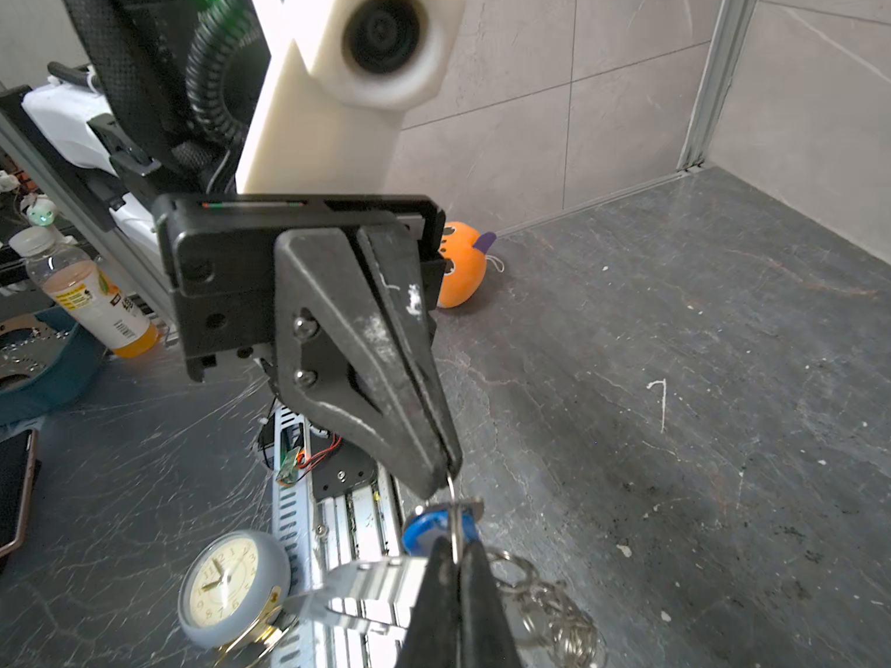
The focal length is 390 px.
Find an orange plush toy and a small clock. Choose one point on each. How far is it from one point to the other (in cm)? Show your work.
Orange plush toy: at (464, 248), depth ≈ 54.1 cm
Small clock: at (238, 578), depth ≈ 34.4 cm
Offset across the image ≈ 36.8 cm
Depth offset = 54.1 - 34.4 = 19.7 cm
Straight-line distance = √(offset across the image² + depth offset²) = √(36.8² + 19.7²) = 41.7 cm
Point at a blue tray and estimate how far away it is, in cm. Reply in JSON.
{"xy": [59, 384], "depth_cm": 54.7}
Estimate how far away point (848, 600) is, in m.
0.318
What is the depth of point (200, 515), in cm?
43.9
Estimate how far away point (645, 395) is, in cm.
45.9
